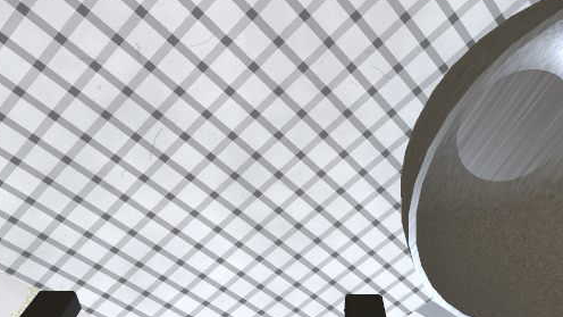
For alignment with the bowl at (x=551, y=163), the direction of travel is right.
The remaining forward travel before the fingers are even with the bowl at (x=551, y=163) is thirteen centimetres.
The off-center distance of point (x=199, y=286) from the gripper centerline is five centimetres to the left.
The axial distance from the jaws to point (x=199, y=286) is eleven centimetres.
